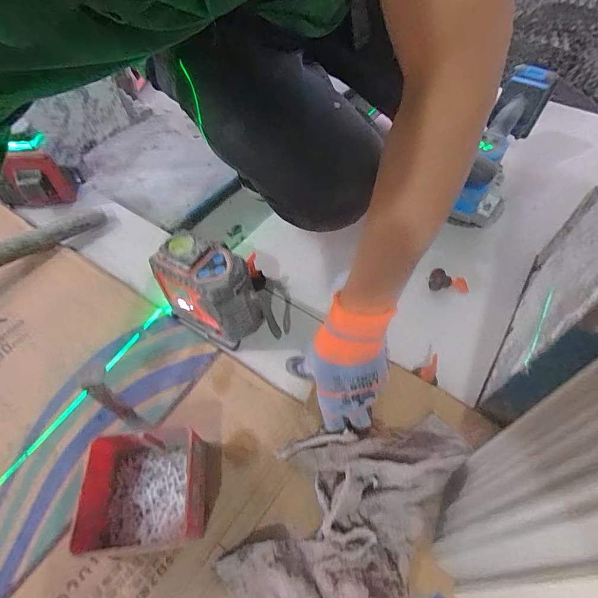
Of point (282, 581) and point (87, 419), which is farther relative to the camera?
point (87, 419)

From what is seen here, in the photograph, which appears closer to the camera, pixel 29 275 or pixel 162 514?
pixel 162 514

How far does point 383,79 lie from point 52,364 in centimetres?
57.7

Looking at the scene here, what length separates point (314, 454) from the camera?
370mm

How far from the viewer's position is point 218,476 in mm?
376

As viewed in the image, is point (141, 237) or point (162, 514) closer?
point (162, 514)

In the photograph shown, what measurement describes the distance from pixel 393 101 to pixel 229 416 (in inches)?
18.87

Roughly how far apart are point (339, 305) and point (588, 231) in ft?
0.879

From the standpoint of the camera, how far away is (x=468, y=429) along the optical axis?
0.395 m

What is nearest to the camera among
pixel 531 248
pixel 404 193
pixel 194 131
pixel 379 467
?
pixel 404 193

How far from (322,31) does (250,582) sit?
23.19 inches

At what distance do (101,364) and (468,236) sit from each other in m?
0.565

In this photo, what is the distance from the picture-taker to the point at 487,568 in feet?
0.883

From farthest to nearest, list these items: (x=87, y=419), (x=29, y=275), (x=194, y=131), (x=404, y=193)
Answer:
(x=194, y=131)
(x=29, y=275)
(x=87, y=419)
(x=404, y=193)

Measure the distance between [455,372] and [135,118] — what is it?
2.693ft

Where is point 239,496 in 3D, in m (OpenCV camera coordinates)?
(-0.060, 0.199, 0.366)

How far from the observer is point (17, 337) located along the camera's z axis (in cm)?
45.9

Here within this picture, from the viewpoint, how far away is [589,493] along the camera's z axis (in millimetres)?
179

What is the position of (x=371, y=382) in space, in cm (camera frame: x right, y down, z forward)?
(7.4, 8.5, 37.1)

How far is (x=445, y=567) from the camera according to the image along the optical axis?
32.5 cm

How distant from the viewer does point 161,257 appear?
39.5 centimetres

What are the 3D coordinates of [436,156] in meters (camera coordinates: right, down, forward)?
(0.102, -0.105, 0.268)

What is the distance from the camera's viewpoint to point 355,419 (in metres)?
0.389
